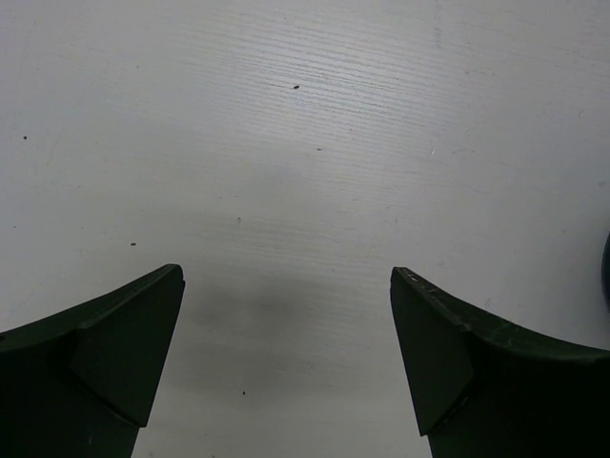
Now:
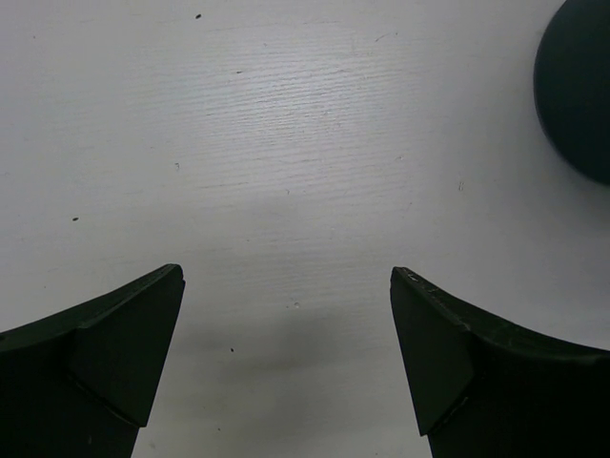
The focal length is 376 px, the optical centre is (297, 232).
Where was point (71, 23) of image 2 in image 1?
[176, 63]
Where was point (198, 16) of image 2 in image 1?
[296, 88]
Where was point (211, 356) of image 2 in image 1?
[223, 393]
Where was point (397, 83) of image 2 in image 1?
[460, 198]
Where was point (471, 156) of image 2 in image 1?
[504, 280]
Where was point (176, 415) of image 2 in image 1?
[179, 435]
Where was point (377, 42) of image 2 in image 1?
[453, 155]
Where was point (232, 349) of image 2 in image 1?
[243, 392]
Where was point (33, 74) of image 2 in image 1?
[129, 102]
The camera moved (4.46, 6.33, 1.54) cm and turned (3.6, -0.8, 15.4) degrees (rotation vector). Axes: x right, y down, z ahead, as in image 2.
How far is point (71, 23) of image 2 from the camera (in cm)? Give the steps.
In image 1: (176, 63)
Lens distortion: small
Corrected for the turn = (176, 63) rotated by (-3.6, 0.8, -15.4) degrees = (148, 127)
Disparity in y = 127 - 23 = 104 px
Pixels from centre = 127 - 232 = -105 px
Depth = (focal length × move down - pixels from centre × move ahead) / disparity = (376 × 6.33 - (-105) × 1.54) / 104 = (2380.08 - (-161.7)) / 104 = 2541.78 / 104 = 24.4 cm
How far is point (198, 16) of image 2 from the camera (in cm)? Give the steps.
In image 1: (296, 88)
Lens distortion: small
Corrected for the turn = (296, 88) rotated by (-3.6, 0.8, -15.4) degrees = (267, 119)
Disparity in y = 119 - 16 = 103 px
Pixels from centre = 119 - 232 = -113 px
Depth = (focal length × move down - pixels from centre × move ahead) / disparity = (376 × 6.33 - (-113) × 1.54) / 103 = (2380.08 - (-174.02)) / 103 = 2554.1 / 103 = 24.8 cm
